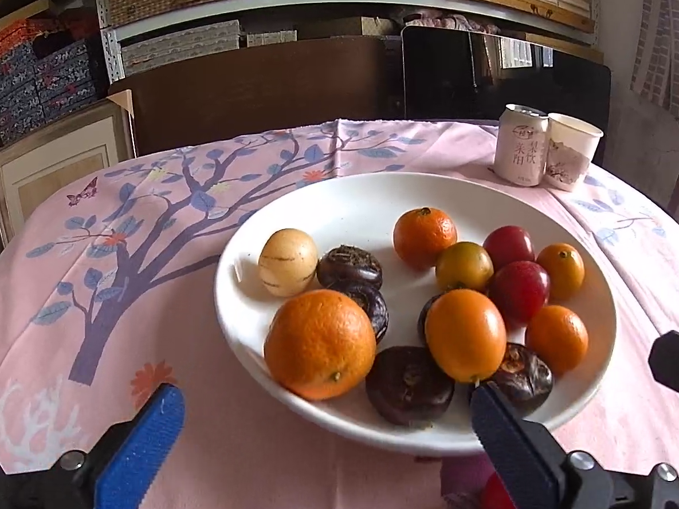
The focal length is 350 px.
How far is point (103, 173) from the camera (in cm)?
45.5
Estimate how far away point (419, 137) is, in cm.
47.6
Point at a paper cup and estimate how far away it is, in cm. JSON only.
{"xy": [575, 138], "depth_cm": 30.0}
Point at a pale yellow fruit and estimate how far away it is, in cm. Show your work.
Pixel: (288, 260)
Edges: (279, 296), (296, 229)
Size in pixels = √((296 − 279)² + (296 − 229)²) = 69 px
Physical size ≈ 4.2 cm
Depth = focal length × physical size ÷ size in pixels = 350 × 4.2 ÷ 69 = 21.3 cm
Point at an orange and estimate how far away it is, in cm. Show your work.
Pixel: (320, 345)
Edges: (296, 394), (345, 295)
Size in pixels = √((345 − 296)² + (394 − 295)²) = 110 px
Physical size ≈ 4.5 cm
Depth = focal length × physical size ÷ size in pixels = 350 × 4.5 ÷ 110 = 14.3 cm
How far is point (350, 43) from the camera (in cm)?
90.0
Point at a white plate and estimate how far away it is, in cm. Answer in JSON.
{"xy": [354, 210], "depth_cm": 29.2}
